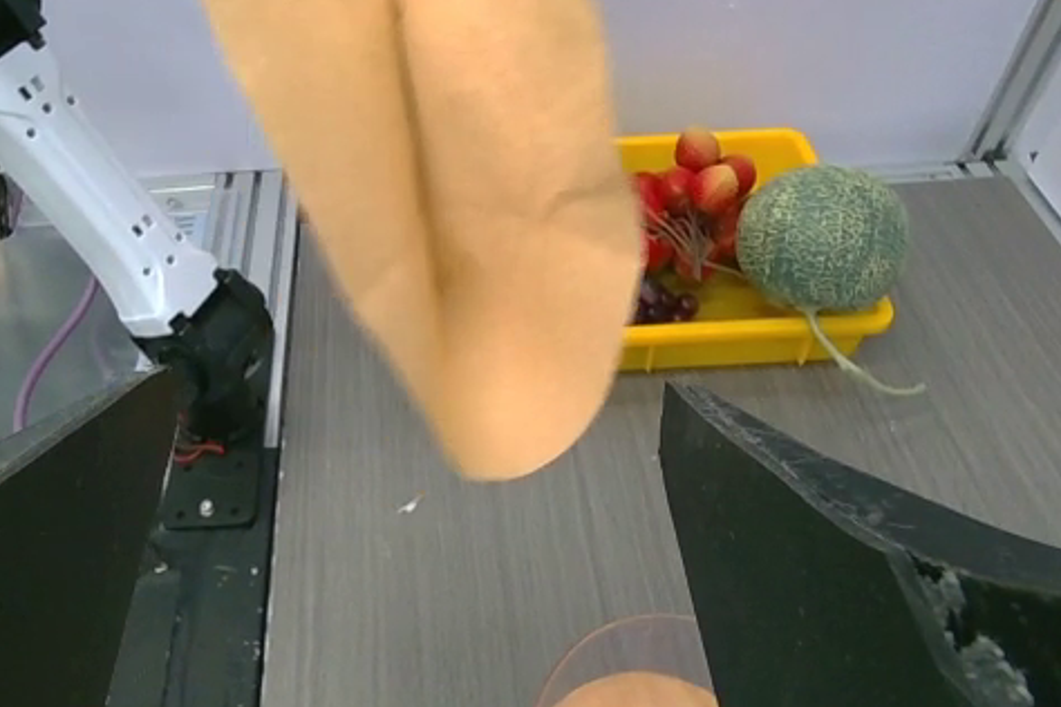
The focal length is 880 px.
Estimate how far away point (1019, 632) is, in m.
0.06
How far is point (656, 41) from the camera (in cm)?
82.5
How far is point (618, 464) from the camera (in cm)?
66.4
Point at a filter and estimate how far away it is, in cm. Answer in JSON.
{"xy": [406, 92], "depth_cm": 16.3}
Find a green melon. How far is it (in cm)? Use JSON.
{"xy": [822, 236], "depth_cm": 61.5}
